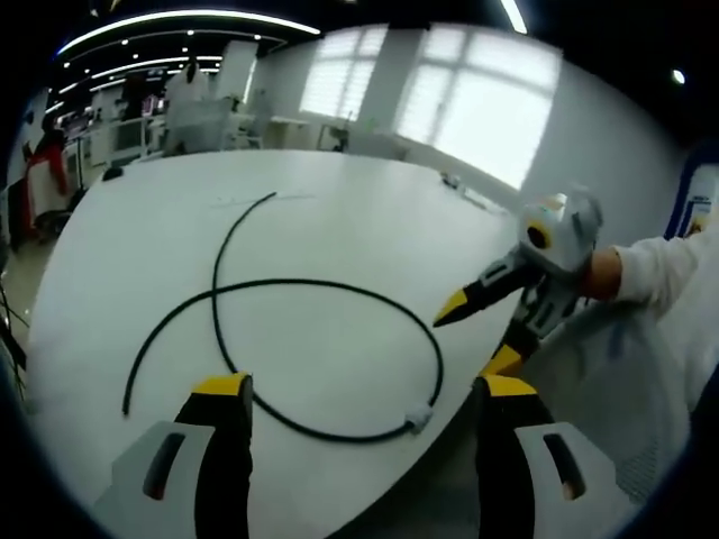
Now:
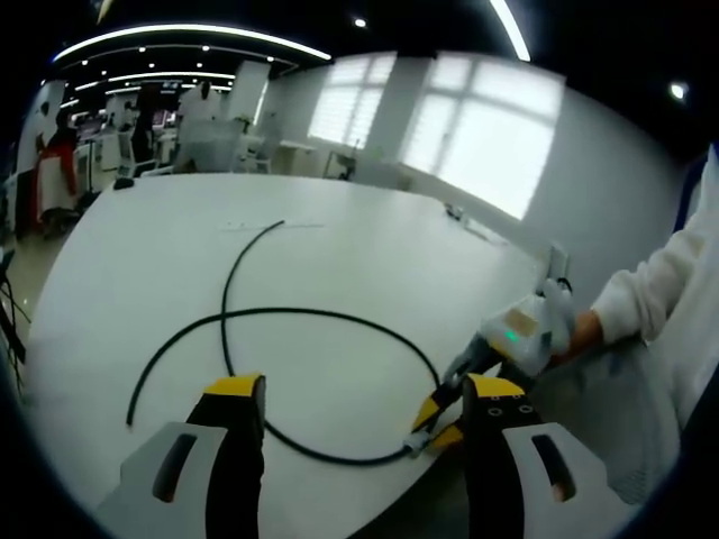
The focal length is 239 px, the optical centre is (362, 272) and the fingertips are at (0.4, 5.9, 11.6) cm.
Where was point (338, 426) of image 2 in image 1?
[336, 402]
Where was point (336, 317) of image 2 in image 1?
[331, 286]
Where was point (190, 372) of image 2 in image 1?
[184, 352]
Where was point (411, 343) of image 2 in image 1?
[410, 311]
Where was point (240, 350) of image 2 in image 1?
[233, 328]
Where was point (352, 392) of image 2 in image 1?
[349, 365]
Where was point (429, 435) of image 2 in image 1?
[431, 408]
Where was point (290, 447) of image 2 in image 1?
[287, 426]
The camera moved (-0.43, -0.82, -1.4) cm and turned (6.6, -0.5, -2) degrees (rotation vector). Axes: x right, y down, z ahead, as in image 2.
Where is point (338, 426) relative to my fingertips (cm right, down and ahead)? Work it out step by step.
In image 1: (336, 402)
Lens distortion: too large to triangulate
Depth by eye ≈ 21.0 cm
Right of the camera ≈ -2.5 cm
Down from the camera ≈ 15.9 cm
Offset = (right, down, depth) − fingertips = (-2.5, 15.9, 21.0) − (0.4, 5.9, 11.6) = (-2.9, 10.0, 9.4) cm
Between the fingers? no
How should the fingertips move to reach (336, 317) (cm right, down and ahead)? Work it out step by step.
In image 1: (331, 286)
Lens distortion: small
Corrected for the turn = (331, 286) rotated by (-6.6, 0.5, 2) degrees = (332, 313)
Disparity in x = 332 − 336 = -4 px, too small to triangulate
Depth by eye ≈ 35.8 cm
Right of the camera = (x − centre x) × depth / focal length = (336 − 362) × 35.8 / 239 = -3.9 cm
Down from the camera = (y − centre y) × depth / focal length = (317 − 272) × 35.8 / 239 = 6.7 cm
Offset = (right, down, depth) − fingertips = (-3.9, 6.7, 35.8) − (0.4, 5.9, 11.6) = (-4.3, 0.8, 24.2) cm
Between the fingers? no
